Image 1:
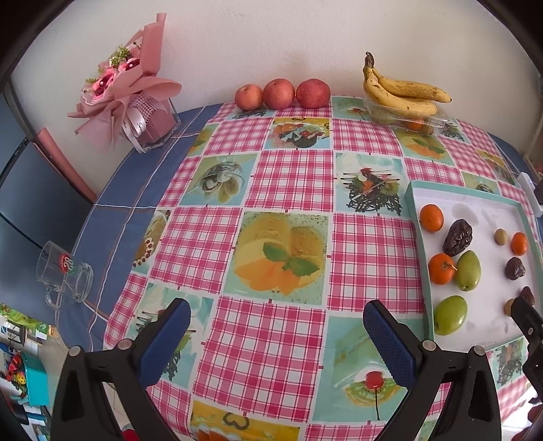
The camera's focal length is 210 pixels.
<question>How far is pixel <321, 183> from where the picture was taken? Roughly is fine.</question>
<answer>approximately 290 millimetres</answer>
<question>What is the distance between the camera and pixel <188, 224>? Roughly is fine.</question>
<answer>approximately 294 millimetres</answer>
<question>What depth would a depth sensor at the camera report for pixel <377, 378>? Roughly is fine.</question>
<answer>approximately 157 millimetres</answer>
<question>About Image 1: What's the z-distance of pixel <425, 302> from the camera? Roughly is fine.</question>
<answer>approximately 173 millimetres</answer>
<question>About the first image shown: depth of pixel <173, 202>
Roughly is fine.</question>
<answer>approximately 323 millimetres</answer>
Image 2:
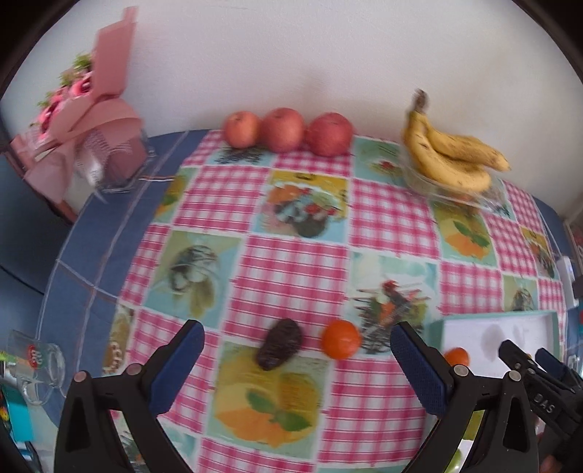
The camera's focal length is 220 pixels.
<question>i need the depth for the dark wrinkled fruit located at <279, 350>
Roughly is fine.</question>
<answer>approximately 186 millimetres</answer>
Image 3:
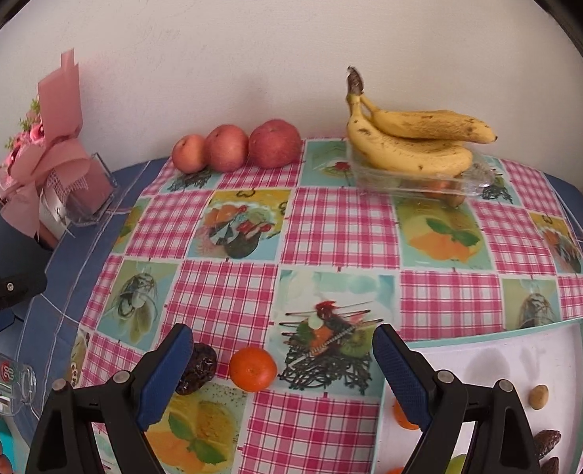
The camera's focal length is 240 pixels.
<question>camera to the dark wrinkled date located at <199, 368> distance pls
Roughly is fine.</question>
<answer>approximately 170 millimetres</answer>
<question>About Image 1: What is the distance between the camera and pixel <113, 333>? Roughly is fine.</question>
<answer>approximately 216 millimetres</answer>
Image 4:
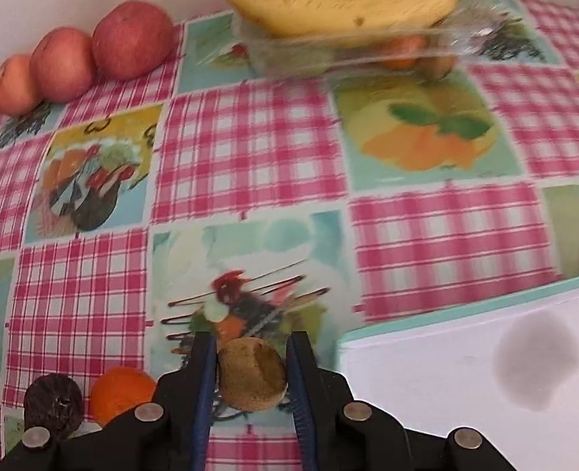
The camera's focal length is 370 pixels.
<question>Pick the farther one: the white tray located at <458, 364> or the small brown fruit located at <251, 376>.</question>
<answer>the white tray</answer>
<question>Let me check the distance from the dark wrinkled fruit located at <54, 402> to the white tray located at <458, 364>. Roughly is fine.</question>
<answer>approximately 213 millimetres</answer>
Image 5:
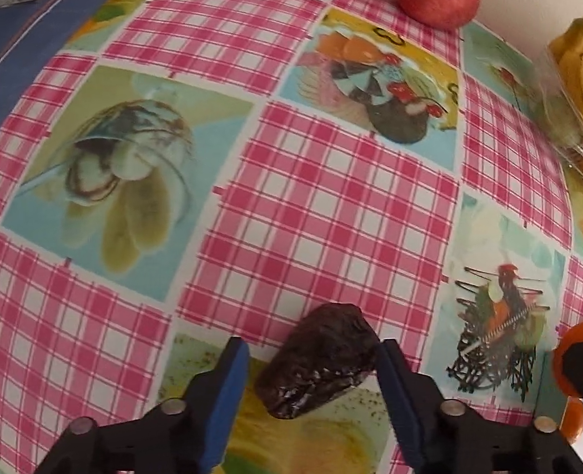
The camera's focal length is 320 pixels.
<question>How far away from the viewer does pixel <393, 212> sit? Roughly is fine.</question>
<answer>approximately 166 millimetres</answer>
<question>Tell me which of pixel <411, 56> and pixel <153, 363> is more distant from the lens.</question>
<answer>pixel <411, 56></answer>
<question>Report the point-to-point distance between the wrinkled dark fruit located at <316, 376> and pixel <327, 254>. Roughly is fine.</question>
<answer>approximately 61 millimetres</answer>
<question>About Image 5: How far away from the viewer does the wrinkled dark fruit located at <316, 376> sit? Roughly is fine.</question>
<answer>approximately 112 millimetres</answer>
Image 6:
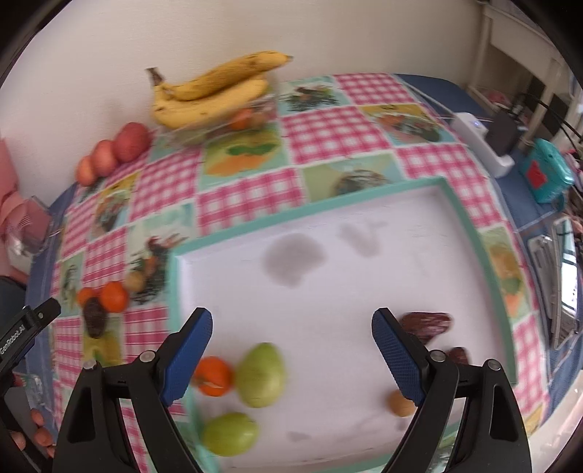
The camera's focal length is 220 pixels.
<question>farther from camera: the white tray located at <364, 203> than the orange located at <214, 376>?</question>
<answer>yes</answer>
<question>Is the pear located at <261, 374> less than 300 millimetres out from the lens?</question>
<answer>yes</answer>
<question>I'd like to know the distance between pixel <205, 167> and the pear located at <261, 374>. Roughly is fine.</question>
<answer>approximately 254 millimetres</answer>
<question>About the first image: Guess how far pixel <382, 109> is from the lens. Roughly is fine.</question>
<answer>approximately 295 millimetres</answer>
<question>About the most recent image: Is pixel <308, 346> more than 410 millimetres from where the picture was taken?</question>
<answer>no</answer>
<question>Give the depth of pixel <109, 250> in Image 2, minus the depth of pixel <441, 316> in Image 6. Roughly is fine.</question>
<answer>134 millimetres</answer>
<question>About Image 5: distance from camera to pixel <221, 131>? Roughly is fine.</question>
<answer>approximately 161 millimetres</answer>
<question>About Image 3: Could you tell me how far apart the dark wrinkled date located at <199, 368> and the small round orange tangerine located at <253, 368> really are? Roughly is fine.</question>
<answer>approximately 48 millimetres</answer>
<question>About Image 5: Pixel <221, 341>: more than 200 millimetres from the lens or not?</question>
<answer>no</answer>
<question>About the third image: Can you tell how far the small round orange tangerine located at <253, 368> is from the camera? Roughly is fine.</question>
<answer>approximately 166 millimetres</answer>
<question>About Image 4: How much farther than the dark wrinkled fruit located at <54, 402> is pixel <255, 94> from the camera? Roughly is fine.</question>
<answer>approximately 113 millimetres</answer>
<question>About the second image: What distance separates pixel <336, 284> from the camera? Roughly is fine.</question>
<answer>approximately 242 millimetres</answer>
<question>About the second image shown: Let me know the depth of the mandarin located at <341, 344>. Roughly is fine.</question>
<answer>approximately 187 millimetres</answer>
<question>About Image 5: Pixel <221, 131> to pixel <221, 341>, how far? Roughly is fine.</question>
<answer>approximately 105 millimetres</answer>
